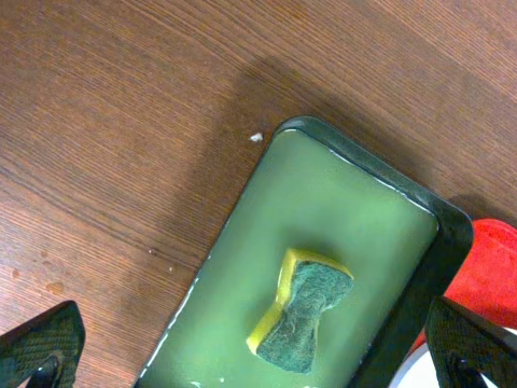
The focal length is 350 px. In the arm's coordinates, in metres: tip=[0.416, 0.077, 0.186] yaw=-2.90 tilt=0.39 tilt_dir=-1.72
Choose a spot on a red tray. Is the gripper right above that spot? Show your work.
Red tray: at (516, 283)
Spot straight below the gripper: (218, 212)
Gap right in the picture ~ 0.291 m
Gap up in the picture ~ -0.074 m
Picture right, in the arm's axes = (cos(yaw), sin(yaw)) = (cos(-2.90), sin(-2.90)) = (-0.971, -0.239)
Picture up, in the arm's axes = (-sin(yaw), cos(yaw)) = (0.239, -0.971)
Move = gap right * picture right + gap up * picture up = 0.291 * (-0.971, -0.239) + (-0.074) * (0.239, -0.971) = (-0.300, 0.002) m
Target = tip + move = (0.416, 0.077) + (-0.300, 0.002) = (0.116, 0.079) m
Distance to move = sqrt((-0.300)**2 + 0.002**2) = 0.300 m
Lined up (within 0.02 m)? 0.300 >= 0.02, so no
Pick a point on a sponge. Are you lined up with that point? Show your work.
Sponge: at (315, 281)
Spot straight below the gripper: (218, 212)
Gap right in the picture ~ 0.076 m
Gap up in the picture ~ -0.053 m
Picture right, in the arm's axes = (cos(yaw), sin(yaw)) = (cos(-2.90), sin(-2.90)) = (-0.971, -0.239)
Picture up, in the arm's axes = (-sin(yaw), cos(yaw)) = (0.239, -0.971)
Move = gap right * picture right + gap up * picture up = 0.076 * (-0.971, -0.239) + (-0.053) * (0.239, -0.971) = (-0.086, 0.033) m
Target = tip + move = (0.416, 0.077) + (-0.086, 0.033) = (0.330, 0.110) m
Distance to move = sqrt((-0.086)**2 + 0.033**2) = 0.092 m
Lined up (within 0.02 m)? 0.092 >= 0.02, so no
